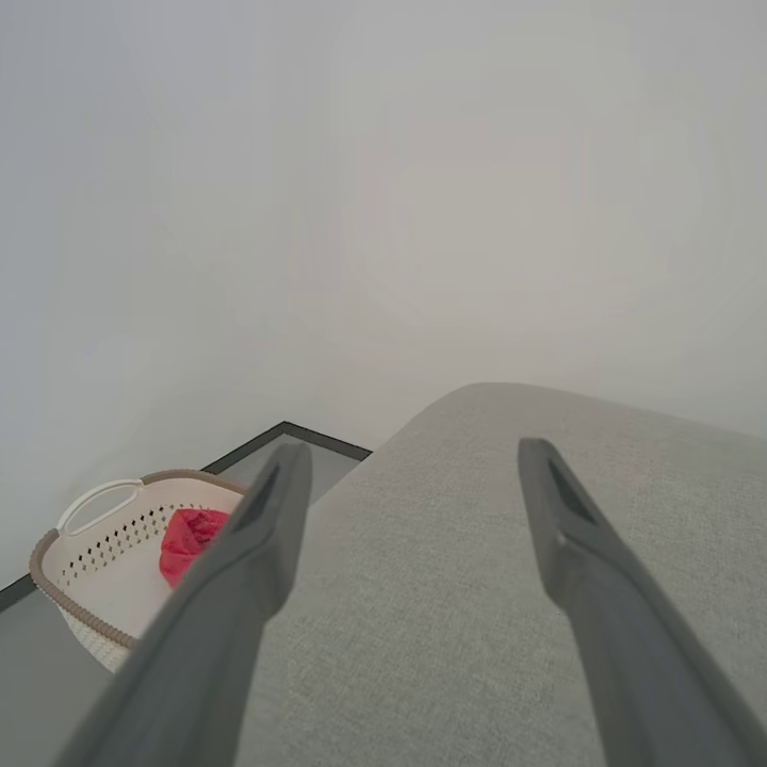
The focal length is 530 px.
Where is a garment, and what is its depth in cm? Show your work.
Location: (194, 525)
Endpoints: (160, 570), (206, 508)
Size in pixels = √((206 - 160)² + (570 - 508)²) = 77 px
Physical size ≈ 9.1 cm
Distance from the camera = focal length × physical size / size in pixels = 530 × 9.1 / 77 = 62.6 cm
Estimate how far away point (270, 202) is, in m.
0.929
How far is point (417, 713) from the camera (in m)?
0.247
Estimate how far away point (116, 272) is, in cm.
71.2
